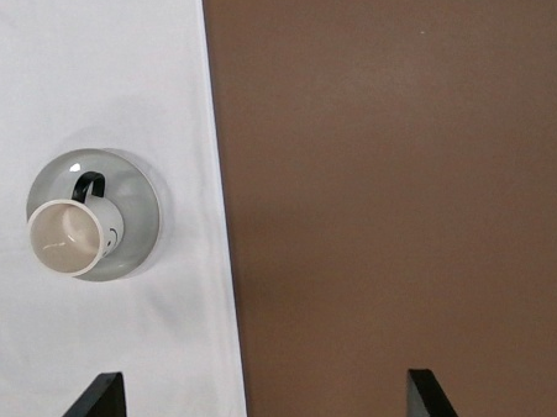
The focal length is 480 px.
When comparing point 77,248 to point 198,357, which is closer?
point 77,248

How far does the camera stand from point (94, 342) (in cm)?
70.5

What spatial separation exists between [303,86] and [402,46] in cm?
14.0

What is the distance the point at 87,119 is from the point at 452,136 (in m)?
0.495

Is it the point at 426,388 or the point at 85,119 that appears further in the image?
the point at 85,119

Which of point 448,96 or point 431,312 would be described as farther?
point 431,312

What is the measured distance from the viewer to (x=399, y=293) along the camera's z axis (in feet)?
2.187

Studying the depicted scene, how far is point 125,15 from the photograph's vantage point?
63.4cm

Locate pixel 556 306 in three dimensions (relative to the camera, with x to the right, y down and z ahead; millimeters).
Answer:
(392, 139, 655)

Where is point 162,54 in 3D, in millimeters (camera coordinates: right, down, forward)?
(-154, -205, 639)

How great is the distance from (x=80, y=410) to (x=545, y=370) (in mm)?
720

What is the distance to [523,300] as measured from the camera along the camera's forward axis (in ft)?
2.155

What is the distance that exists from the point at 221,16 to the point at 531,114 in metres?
0.431

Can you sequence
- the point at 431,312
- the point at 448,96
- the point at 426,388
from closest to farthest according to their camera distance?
the point at 426,388 → the point at 448,96 → the point at 431,312

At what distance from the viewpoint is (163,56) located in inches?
25.15

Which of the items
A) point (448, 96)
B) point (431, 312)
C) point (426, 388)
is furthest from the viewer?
point (431, 312)

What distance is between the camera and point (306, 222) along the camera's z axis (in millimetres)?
660

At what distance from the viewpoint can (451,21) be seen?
1.998 ft

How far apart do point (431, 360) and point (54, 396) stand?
557 millimetres

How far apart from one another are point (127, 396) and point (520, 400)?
57.6 centimetres

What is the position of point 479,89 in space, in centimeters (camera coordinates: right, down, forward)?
(26.7, -15.8, 62.0)

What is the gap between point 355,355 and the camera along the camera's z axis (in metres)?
0.684

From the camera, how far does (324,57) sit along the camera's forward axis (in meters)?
0.626
